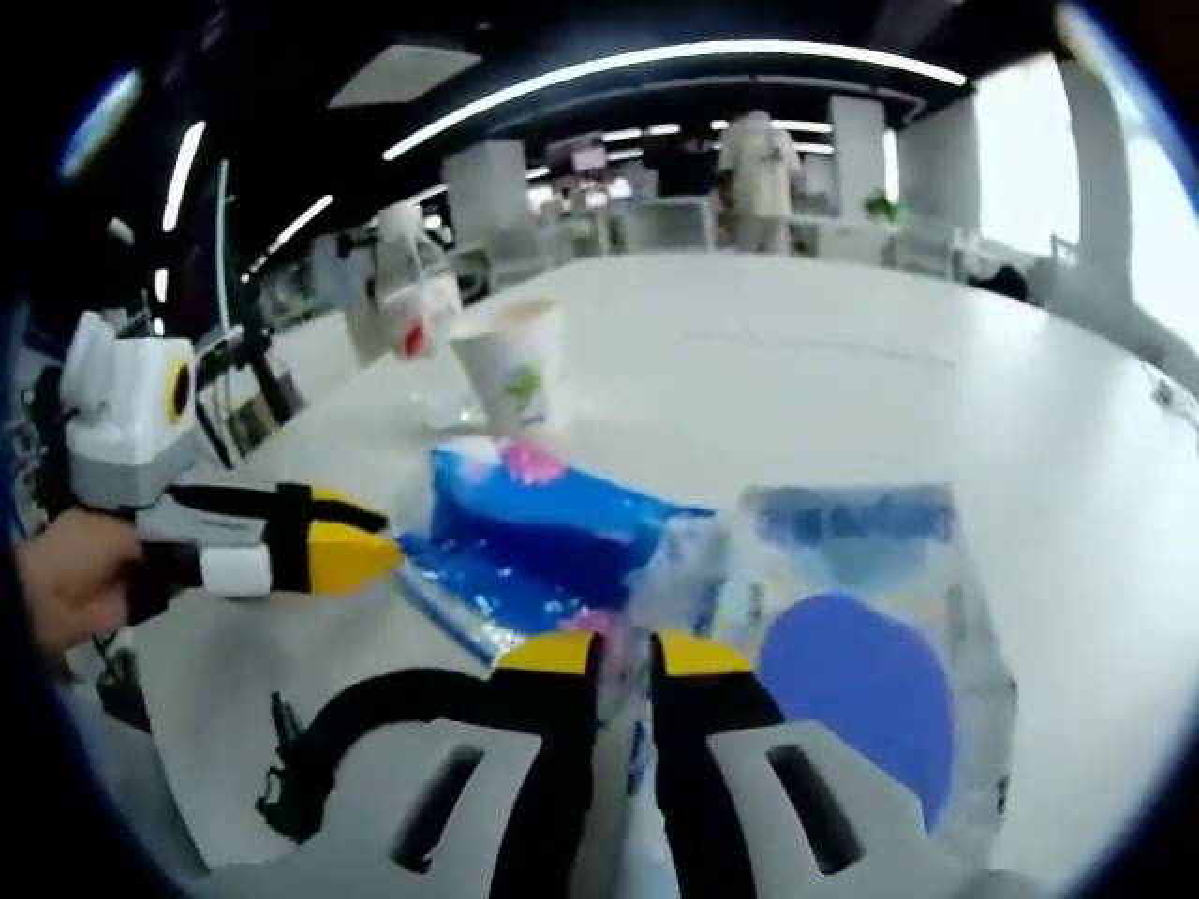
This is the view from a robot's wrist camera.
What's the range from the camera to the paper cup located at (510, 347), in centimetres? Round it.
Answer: 21 centimetres
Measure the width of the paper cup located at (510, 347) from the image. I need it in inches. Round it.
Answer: 2 inches
